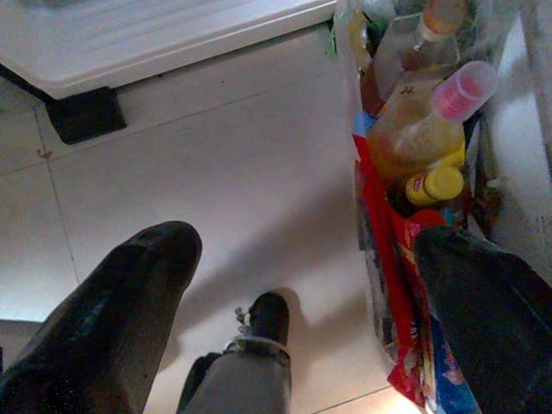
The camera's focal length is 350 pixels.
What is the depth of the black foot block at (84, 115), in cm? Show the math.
True size ~ 11.9 cm
Edge pixels: (53, 125), (119, 106)
Apparent size = sqrt((119 - 53)**2 + (125 - 106)**2) = 69 px
Distance from the camera = focal length * true size / apparent size = 350 * 11.9 / 69 = 60.4 cm
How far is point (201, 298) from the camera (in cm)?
60.0
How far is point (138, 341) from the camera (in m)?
0.067
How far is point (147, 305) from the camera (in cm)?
7.0
